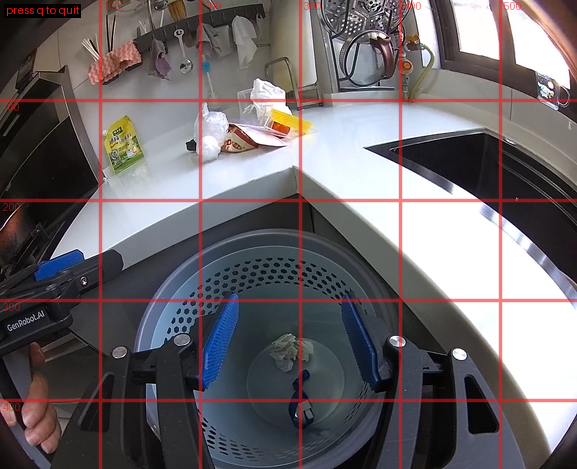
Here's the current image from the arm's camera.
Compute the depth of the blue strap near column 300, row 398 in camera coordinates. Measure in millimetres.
330 mm.
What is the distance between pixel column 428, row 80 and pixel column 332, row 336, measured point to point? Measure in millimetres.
778 mm.
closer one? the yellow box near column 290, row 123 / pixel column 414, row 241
Pixel column 414, row 241.
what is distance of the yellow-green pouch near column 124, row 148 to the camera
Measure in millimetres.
541 mm.
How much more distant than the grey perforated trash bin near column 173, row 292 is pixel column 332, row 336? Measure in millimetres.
100 mm.
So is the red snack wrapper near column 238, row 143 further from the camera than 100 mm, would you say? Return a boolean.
True
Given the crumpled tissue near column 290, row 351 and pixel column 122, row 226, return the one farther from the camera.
The crumpled tissue near column 290, row 351.
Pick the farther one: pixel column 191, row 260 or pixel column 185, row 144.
Pixel column 185, row 144.
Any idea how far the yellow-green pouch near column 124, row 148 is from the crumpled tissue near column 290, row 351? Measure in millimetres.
784 mm.
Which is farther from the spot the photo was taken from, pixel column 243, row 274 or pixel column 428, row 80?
Pixel column 428, row 80.
